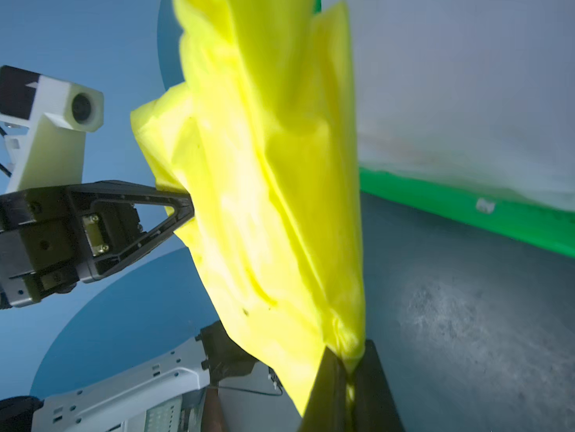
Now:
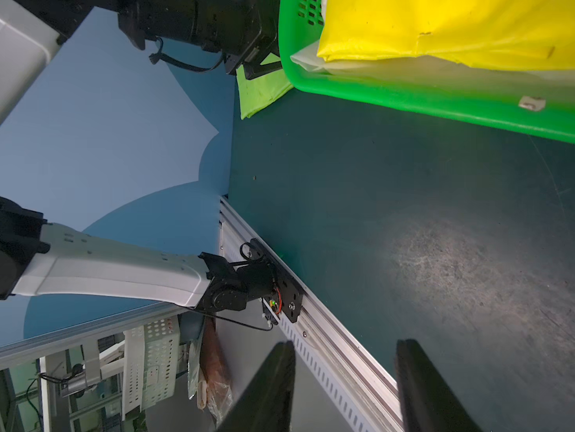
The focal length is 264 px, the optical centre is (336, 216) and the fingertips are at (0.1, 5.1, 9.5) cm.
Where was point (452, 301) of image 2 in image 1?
[450, 360]
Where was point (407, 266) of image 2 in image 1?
[407, 326]
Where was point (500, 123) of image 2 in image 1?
[464, 220]
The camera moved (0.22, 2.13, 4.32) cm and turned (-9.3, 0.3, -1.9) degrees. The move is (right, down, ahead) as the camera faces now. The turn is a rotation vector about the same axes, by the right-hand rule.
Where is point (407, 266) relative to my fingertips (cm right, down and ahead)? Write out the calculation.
Match in image 1: (407, 326)
Lens distortion: small, but non-square pixels can throw off triangulation
Estimated depth ≈ 29.9 cm
Right of the camera ≈ 8.0 cm
Down from the camera ≈ 5.3 cm
Offset = (right, down, depth) - fingertips = (8.0, 5.3, 29.9) - (0.1, 5.1, 9.5) = (7.9, 0.2, 20.4) cm
Between the fingers? no
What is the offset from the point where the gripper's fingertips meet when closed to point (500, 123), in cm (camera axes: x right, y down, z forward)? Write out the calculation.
Match in image 1: (464, 220)
Lens distortion: small, but non-square pixels can throw off triangulation
Estimated depth ≈ 14.1 cm
Right of the camera ≈ 8.7 cm
Down from the camera ≈ -4.6 cm
Offset = (right, down, depth) - fingertips = (8.7, -4.6, 14.1) - (0.1, 5.1, 9.5) = (8.6, -9.7, 4.6) cm
Between the fingers? no
